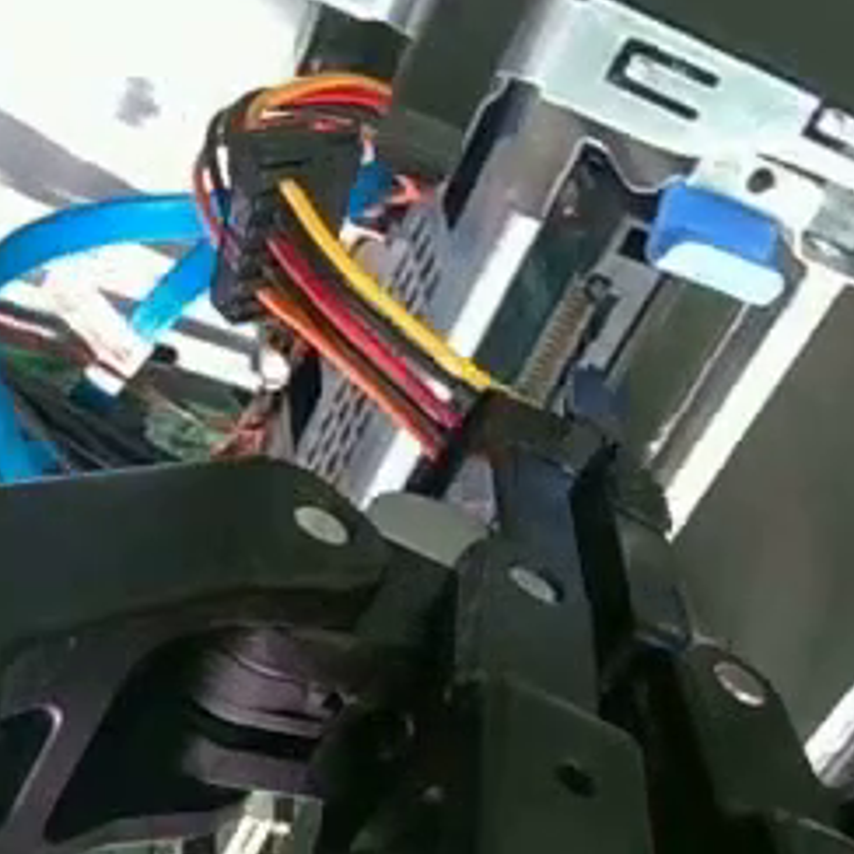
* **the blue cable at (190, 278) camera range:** 26.4 centimeters
